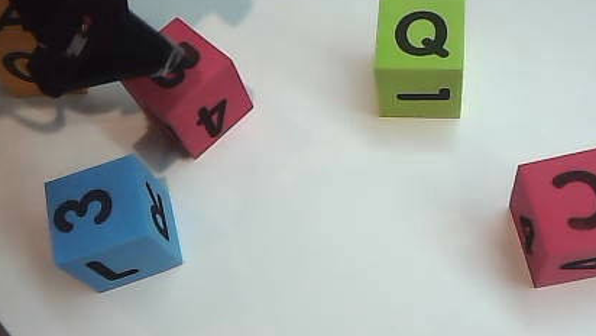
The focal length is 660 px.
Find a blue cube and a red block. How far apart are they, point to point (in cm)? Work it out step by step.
Blue cube: pixel (110, 216), depth ≈ 34.1 cm
Red block: pixel (583, 226), depth ≈ 31.1 cm
Difference across the image ≈ 23.4 cm
Depth difference = 34.1 - 31.1 = 3.0 cm
Distance = √(difference across the image² + depth difference²) = √(23.4² + 3.0²) = 23.6 cm
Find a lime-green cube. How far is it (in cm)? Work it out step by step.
Location: (420, 28)
Opposite edges: (375, 56), (463, 56)
Size in the image = 463 - 375 = 88 px
Physical size ≈ 4.8 cm
Depth = focal length · physical size / size in the image = 660 · 4.8 / 88 = 36.0 cm
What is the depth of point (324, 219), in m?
0.383
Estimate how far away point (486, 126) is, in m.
0.397
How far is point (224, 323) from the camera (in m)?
0.363
